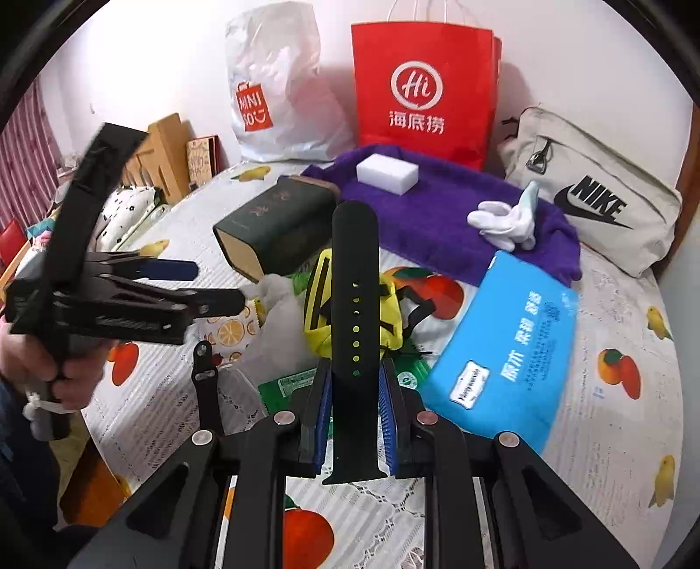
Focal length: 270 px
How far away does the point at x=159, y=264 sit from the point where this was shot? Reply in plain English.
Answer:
Its depth is about 18.6 cm.
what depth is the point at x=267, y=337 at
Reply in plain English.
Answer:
Looks like 19.4 cm.
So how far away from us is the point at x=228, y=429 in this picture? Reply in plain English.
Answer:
Estimated at 17.3 cm.
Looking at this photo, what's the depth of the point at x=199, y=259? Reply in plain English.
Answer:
Somewhere near 30.5 cm.
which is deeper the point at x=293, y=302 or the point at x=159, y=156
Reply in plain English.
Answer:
The point at x=159, y=156, I'd say.
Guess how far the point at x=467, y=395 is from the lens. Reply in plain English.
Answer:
It's 13.2 cm away.
